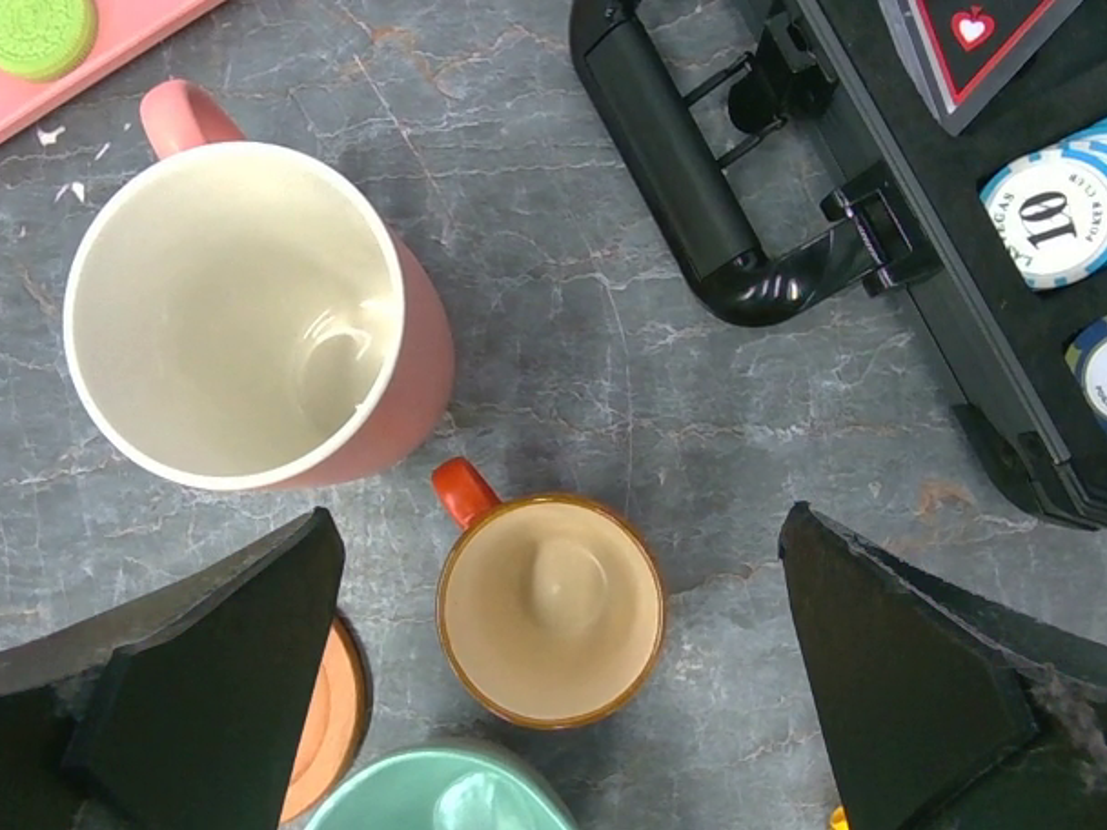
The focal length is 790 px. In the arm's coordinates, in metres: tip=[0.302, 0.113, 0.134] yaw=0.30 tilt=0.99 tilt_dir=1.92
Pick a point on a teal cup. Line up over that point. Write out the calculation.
Teal cup: at (445, 809)
Spot straight below the gripper: (580, 523)
Error right in the image: about -0.048 m
Error up in the image: about -0.097 m
Image right, in the arm's axes = (cos(yaw), sin(yaw)) = (cos(0.30), sin(0.30)) = (0.955, 0.296)
Image up, in the arm's axes = (-sin(yaw), cos(yaw)) = (-0.296, 0.955)
Move = error right * image right + error up * image up = -0.048 * (0.955, 0.296) + (-0.097) * (-0.296, 0.955) = (-0.017, -0.107) m
New position = tip + move = (0.302, 0.113) + (-0.017, -0.107) = (0.285, 0.006) m
Length of the move = sqrt((-0.017)^2 + (-0.107)^2) = 0.108 m
Lined up to begin with (within 0.02 m)? 0.108 >= 0.02, so no
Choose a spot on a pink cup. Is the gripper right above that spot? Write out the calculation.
Pink cup: at (257, 344)
Spot straight below the gripper: (580, 523)
Error right in the image: about -0.103 m
Error up in the image: about 0.056 m
Image right, in the arm's axes = (cos(yaw), sin(yaw)) = (cos(0.30), sin(0.30)) = (0.955, 0.296)
Image up, in the arm's axes = (-sin(yaw), cos(yaw)) = (-0.296, 0.955)
Move = error right * image right + error up * image up = -0.103 * (0.955, 0.296) + 0.056 * (-0.296, 0.955) = (-0.115, 0.023) m
New position = tip + move = (0.302, 0.113) + (-0.115, 0.023) = (0.187, 0.136) m
Length of the move = sqrt((-0.115)^2 + 0.023^2) = 0.117 m
Lined up (within 0.02 m)? 0.117 >= 0.02, so no
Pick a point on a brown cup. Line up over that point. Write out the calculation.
Brown cup: at (552, 610)
Spot straight below the gripper: (580, 523)
Error right in the image: about -0.011 m
Error up in the image: about -0.030 m
Image right, in the arm's axes = (cos(yaw), sin(yaw)) = (cos(0.30), sin(0.30)) = (0.955, 0.296)
Image up, in the arm's axes = (-sin(yaw), cos(yaw)) = (-0.296, 0.955)
Move = error right * image right + error up * image up = -0.011 * (0.955, 0.296) + (-0.030) * (-0.296, 0.955) = (-0.002, -0.032) m
New position = tip + move = (0.302, 0.113) + (-0.002, -0.032) = (0.300, 0.081) m
Length of the move = sqrt((-0.002)^2 + (-0.032)^2) = 0.032 m
Lined up to begin with (within 0.02 m)? 0.032 >= 0.02, so no
